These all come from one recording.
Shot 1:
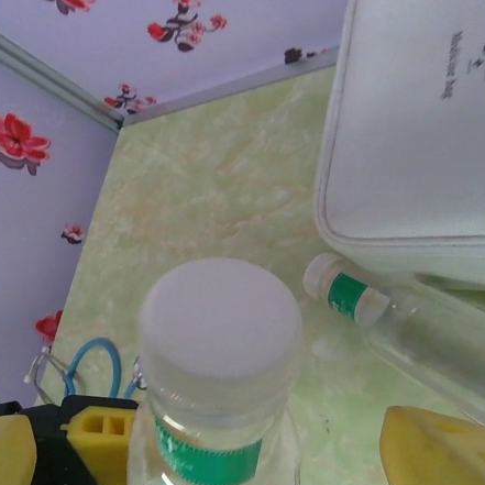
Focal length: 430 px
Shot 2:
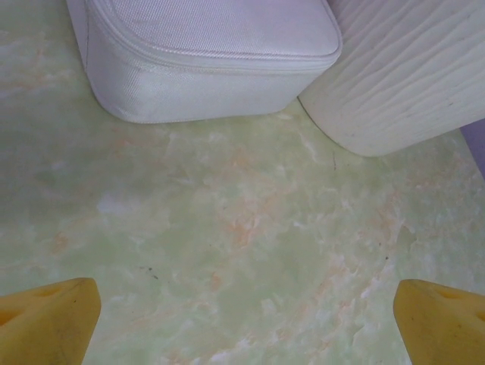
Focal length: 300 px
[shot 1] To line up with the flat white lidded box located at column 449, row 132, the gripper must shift right.
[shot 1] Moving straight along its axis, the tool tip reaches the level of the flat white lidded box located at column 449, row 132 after 20.6 cm.
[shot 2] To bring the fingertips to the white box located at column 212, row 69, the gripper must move 2.6 cm to the left, 3.9 cm up and 16.1 cm forward.
